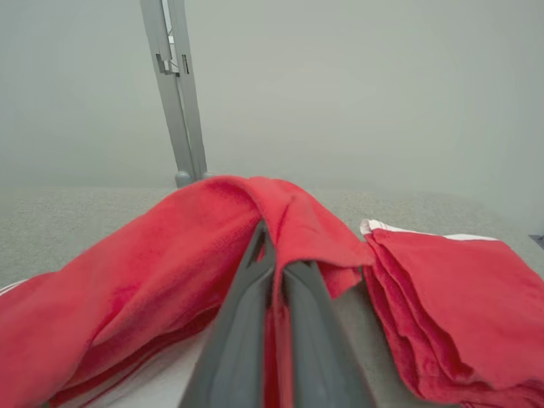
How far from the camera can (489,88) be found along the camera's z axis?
55.9cm

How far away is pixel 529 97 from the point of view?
1.854ft

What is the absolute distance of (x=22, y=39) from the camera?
528 mm

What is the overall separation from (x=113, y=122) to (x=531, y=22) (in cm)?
86.5

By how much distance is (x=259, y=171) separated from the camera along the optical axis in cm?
68.8

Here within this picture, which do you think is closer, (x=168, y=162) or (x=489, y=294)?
(x=489, y=294)

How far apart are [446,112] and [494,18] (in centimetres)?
17.7

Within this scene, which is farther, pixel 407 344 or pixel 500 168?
pixel 500 168

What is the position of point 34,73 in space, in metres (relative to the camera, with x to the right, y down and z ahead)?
(-0.512, -0.282, 0.568)

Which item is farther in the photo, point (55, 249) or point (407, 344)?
point (55, 249)

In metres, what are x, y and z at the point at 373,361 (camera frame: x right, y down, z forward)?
(0.073, 0.115, 0.202)

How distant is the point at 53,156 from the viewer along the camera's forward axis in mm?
685

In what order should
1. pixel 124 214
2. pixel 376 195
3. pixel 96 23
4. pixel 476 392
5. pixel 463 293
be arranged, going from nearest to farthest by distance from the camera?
1. pixel 476 392
2. pixel 463 293
3. pixel 124 214
4. pixel 376 195
5. pixel 96 23

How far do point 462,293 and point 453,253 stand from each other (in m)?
0.053

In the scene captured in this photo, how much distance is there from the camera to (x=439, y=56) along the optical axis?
52.9 centimetres

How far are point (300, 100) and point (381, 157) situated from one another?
0.236 metres

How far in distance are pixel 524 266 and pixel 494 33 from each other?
0.482 m

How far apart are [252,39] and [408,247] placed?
47.3 centimetres

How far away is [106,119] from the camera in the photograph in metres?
0.625

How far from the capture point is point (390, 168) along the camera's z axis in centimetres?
67.3

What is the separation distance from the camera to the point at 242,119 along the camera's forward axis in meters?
0.616

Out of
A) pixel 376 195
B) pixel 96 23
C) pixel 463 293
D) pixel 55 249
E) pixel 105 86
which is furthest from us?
pixel 105 86

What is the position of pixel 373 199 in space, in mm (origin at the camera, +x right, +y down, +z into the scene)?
(143, -6, 396)
